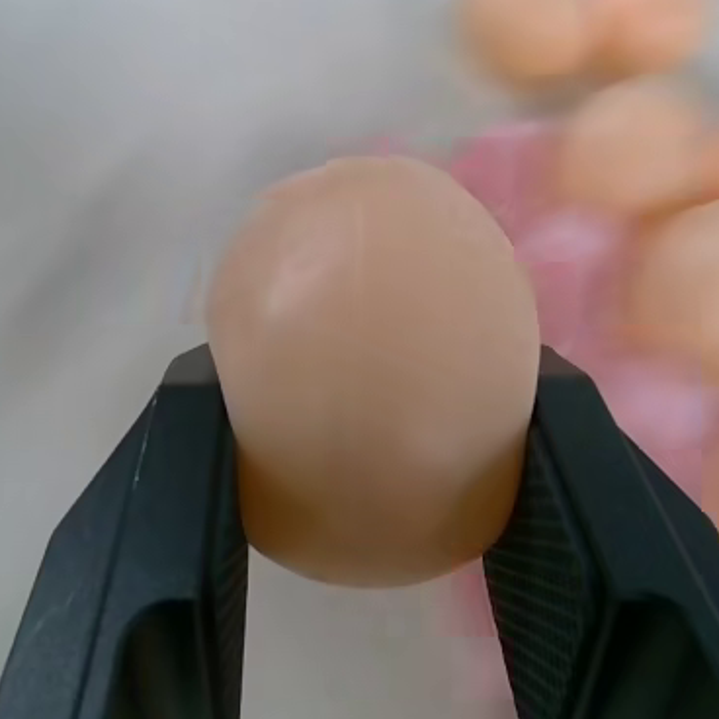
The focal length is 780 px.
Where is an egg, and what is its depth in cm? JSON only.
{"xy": [372, 321], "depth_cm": 6.7}
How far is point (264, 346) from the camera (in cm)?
6.9
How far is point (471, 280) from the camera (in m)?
0.07
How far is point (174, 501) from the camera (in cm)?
6.3
